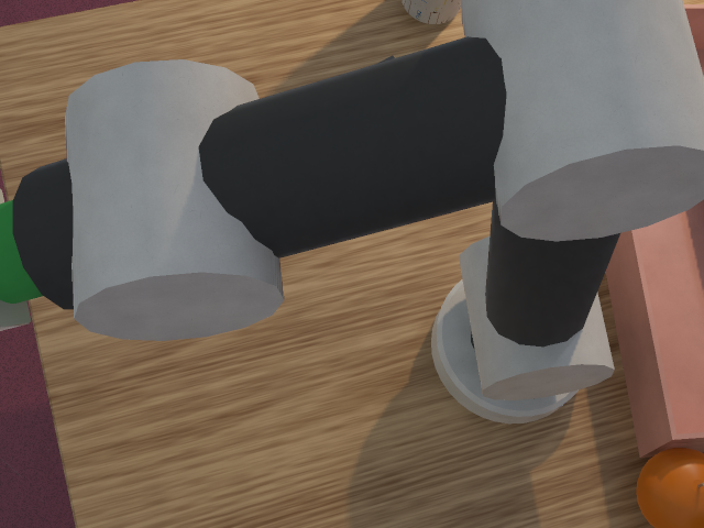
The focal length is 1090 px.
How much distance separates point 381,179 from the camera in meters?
0.501

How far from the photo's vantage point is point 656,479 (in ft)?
2.839

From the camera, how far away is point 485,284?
32.95 inches

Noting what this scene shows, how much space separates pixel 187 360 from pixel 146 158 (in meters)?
0.428

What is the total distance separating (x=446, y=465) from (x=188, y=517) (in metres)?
0.215

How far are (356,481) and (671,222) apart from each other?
380mm

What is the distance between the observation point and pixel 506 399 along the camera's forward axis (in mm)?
881

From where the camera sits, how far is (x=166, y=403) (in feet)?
2.963

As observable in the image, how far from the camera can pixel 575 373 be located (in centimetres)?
82.4

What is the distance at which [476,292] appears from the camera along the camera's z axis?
84.5 centimetres

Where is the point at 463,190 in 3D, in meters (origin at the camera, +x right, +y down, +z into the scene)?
(0.052, -0.034, 0.505)

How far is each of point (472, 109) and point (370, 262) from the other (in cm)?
48.6

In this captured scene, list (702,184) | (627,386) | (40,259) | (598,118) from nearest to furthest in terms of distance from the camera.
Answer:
(598,118) → (702,184) → (40,259) → (627,386)

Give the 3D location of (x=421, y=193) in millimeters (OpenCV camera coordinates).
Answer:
(32, -33, 504)

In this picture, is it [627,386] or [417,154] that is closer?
[417,154]

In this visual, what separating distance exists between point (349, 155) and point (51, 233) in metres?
0.157

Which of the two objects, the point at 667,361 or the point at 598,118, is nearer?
the point at 598,118

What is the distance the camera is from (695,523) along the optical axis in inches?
33.58

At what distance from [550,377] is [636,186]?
0.363 m

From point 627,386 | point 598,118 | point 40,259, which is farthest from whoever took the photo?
point 627,386

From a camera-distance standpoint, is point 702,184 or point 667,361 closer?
point 702,184

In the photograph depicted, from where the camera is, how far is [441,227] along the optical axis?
0.984 metres

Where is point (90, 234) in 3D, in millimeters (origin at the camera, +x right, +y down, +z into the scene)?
(-124, -14, 515)
